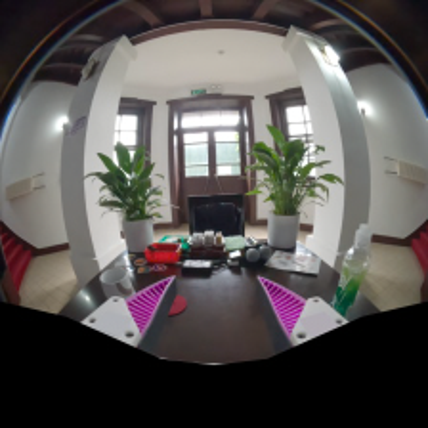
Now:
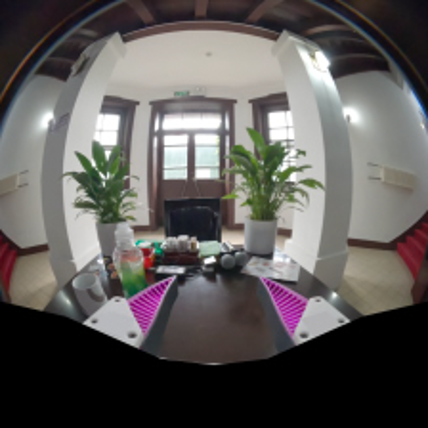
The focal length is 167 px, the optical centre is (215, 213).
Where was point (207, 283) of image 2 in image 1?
[232, 276]
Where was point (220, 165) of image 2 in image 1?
[241, 161]
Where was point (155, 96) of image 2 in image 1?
[172, 95]
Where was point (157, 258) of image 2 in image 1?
[184, 253]
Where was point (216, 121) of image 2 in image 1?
[235, 118]
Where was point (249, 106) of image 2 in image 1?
[266, 101]
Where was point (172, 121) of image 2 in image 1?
[191, 119]
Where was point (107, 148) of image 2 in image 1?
[129, 148]
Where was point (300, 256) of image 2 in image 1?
[321, 251]
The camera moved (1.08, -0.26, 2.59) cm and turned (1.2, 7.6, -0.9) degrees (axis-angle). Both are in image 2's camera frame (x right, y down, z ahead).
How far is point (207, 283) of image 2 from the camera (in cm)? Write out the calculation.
Match in image 1: (232, 276)
Lens distortion: too large to triangulate
Depth: about 50.4 cm
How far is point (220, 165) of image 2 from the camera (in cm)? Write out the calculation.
Match in image 1: (241, 161)
Lens distortion: small
Without the rotation = (241, 161) rotated by (-1.2, -7.6, 0.9) degrees = (219, 166)
Disparity in x = 219 - 220 = -1 px, too small to triangulate
Depth: about 366.1 cm
